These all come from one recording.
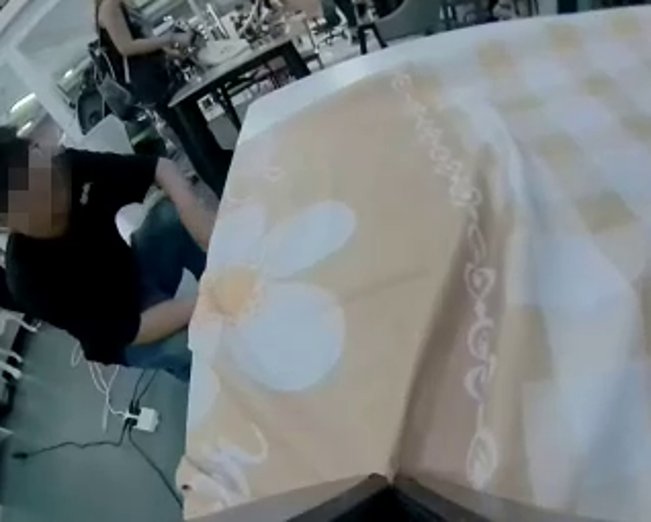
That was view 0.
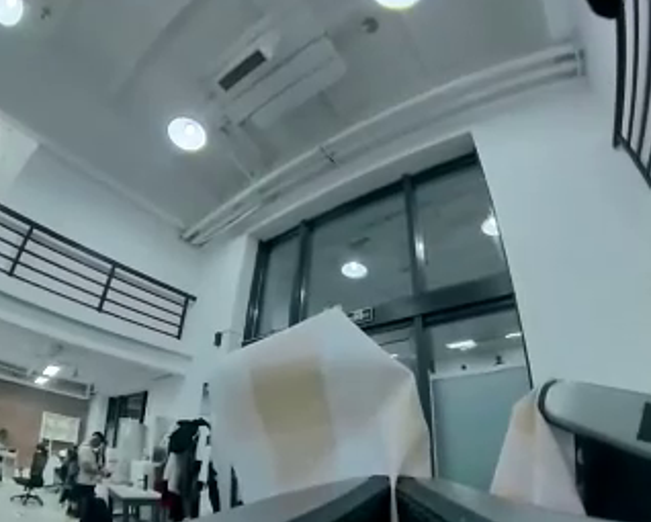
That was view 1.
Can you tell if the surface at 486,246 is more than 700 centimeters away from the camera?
nope
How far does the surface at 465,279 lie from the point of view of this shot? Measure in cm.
~296.6 centimeters
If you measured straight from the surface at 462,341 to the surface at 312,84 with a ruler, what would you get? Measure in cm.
~364.5 centimeters
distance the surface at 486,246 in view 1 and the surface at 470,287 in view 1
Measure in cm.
~57.0 centimeters
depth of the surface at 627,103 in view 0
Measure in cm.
~20.2 centimeters
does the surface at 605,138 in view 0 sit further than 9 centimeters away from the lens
yep
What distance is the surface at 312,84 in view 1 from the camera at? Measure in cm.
~398.8 centimeters
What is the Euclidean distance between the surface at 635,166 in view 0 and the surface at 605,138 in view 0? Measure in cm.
~4.1 centimeters
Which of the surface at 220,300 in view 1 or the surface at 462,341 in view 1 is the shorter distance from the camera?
the surface at 462,341 in view 1
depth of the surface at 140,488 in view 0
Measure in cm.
~98.8 centimeters
